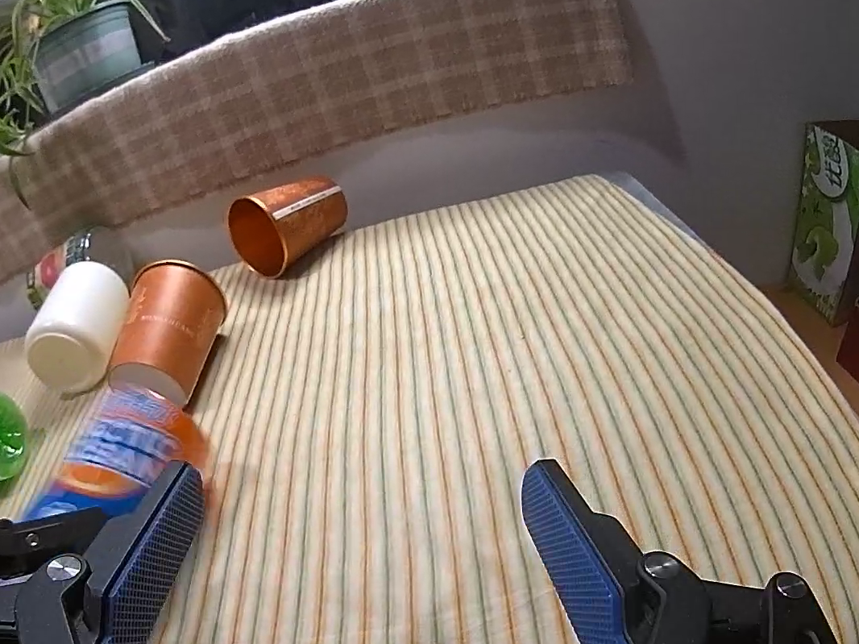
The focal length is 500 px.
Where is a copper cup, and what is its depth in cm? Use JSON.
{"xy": [284, 235], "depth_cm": 36.2}
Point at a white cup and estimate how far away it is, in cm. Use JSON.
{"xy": [70, 341], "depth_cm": 31.3}
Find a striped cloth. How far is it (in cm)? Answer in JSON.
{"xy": [365, 643], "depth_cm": 15.8}
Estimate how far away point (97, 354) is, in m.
0.330
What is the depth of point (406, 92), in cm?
39.6
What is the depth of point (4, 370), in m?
0.428
